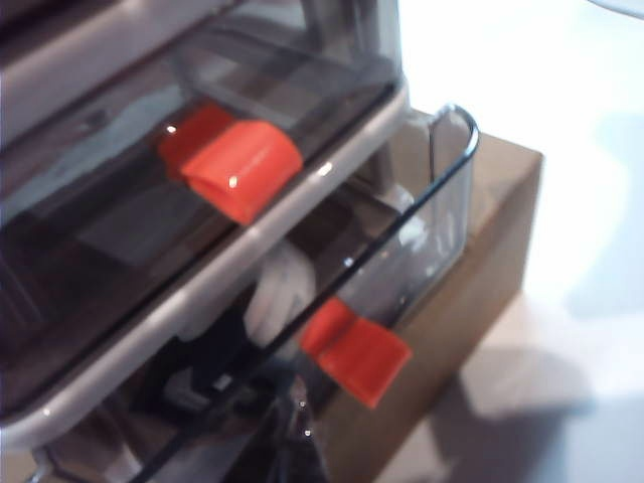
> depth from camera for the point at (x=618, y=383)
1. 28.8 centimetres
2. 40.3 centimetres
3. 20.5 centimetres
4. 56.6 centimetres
3. 20.5 centimetres
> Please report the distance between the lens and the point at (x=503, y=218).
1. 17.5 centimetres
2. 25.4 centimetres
1. 17.5 centimetres
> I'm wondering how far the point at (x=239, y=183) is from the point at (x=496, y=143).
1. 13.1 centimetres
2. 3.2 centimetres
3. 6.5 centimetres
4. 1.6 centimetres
1. 13.1 centimetres
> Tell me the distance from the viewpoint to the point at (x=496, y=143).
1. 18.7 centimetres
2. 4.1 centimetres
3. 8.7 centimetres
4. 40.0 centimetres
1. 18.7 centimetres
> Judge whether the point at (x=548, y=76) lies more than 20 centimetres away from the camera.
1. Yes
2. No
1. Yes
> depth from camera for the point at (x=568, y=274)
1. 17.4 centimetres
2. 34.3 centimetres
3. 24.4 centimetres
3. 24.4 centimetres
